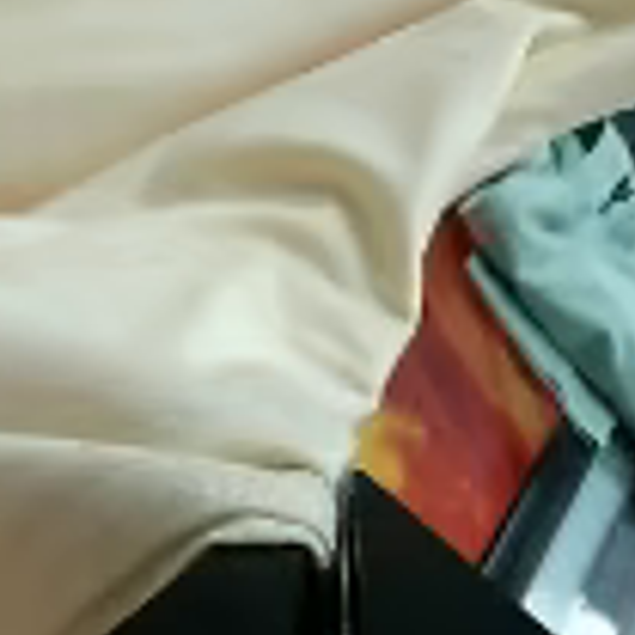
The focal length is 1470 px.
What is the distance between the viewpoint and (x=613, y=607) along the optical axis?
96.6 cm

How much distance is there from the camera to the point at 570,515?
97.5 cm

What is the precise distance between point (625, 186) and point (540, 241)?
11.7cm

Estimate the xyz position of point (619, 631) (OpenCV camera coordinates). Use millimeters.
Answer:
(198, 206, 960)

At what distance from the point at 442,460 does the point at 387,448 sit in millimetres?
54

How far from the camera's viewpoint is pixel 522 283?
1006 millimetres

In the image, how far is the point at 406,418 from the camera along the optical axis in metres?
0.88

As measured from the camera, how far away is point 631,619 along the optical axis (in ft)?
3.20

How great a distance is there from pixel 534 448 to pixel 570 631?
0.13 meters

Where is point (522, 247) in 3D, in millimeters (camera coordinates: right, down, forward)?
(139, -48, 998)

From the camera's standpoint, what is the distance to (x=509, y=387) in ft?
3.22

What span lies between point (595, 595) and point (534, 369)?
15.9cm

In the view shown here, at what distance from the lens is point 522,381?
1.00 meters

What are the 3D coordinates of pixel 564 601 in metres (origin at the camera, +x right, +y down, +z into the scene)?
(0.156, 0.179, 0.926)

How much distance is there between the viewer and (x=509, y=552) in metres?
0.91

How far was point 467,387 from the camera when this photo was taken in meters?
0.94
